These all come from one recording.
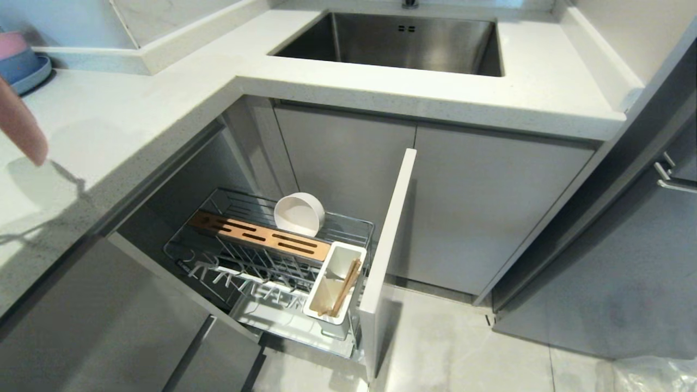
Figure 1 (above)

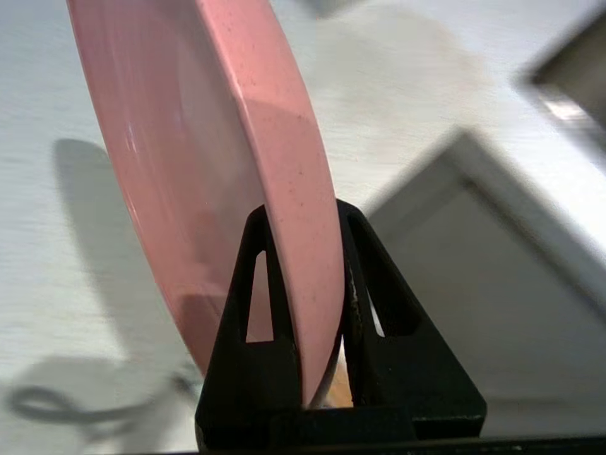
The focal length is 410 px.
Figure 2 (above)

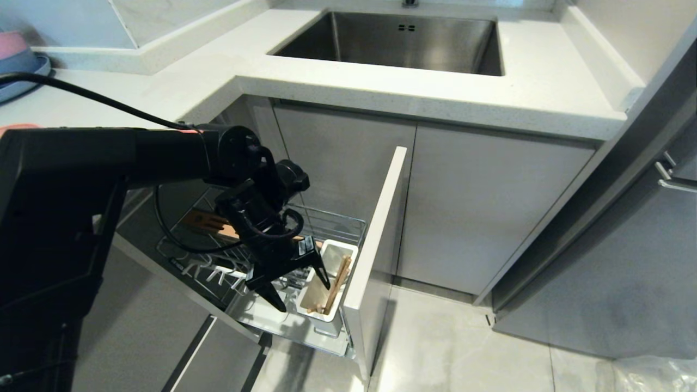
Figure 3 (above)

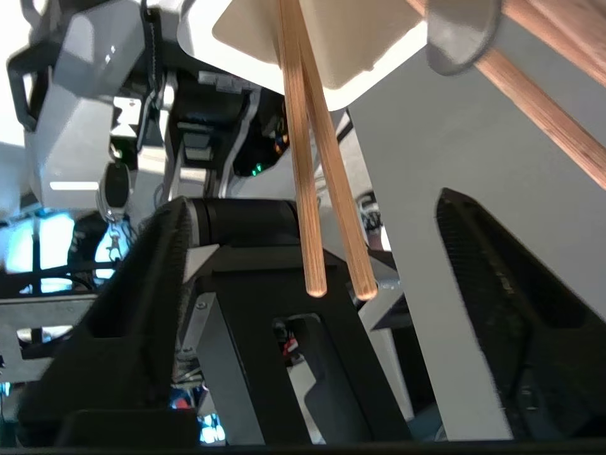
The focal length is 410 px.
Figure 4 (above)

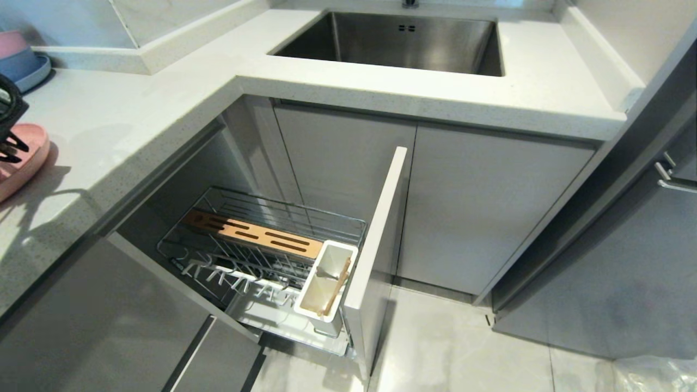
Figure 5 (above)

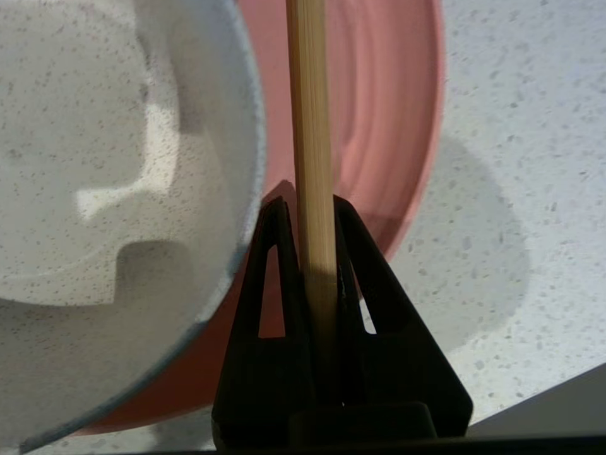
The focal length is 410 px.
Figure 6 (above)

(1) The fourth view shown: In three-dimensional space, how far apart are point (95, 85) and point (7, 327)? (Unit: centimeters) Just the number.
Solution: 38.3
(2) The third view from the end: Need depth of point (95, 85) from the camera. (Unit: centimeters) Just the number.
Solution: 57.9
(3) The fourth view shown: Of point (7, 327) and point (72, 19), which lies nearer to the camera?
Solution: point (7, 327)
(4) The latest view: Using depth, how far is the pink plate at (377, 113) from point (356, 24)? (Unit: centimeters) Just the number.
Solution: 3.3
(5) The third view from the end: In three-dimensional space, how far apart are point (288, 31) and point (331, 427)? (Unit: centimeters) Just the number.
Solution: 39.8
